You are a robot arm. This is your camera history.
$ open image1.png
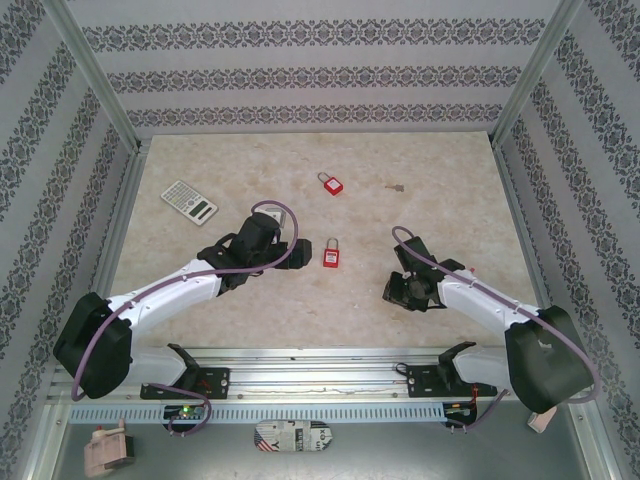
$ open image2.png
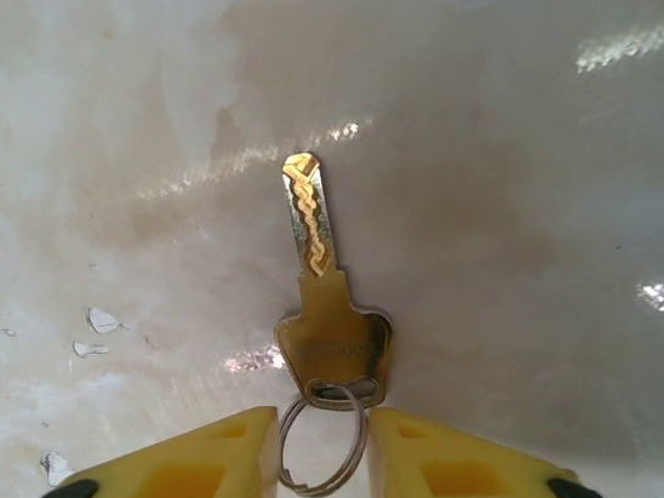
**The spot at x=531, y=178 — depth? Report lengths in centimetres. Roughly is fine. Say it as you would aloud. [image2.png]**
Eight centimetres.

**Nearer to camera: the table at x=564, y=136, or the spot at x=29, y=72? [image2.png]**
The table at x=564, y=136.

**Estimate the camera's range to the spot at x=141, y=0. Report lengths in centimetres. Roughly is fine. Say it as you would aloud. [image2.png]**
Nine centimetres.

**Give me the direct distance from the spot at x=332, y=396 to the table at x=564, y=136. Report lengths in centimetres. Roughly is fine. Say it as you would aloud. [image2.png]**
Six centimetres.

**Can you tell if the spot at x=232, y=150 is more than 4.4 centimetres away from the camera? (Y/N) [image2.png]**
Y.

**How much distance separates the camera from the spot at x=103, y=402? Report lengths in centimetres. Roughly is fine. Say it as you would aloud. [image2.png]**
Twelve centimetres.

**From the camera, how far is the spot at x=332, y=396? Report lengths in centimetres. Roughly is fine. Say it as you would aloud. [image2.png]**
Ten centimetres.

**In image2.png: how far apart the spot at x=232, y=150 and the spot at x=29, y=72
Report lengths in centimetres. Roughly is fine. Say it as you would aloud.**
Five centimetres.

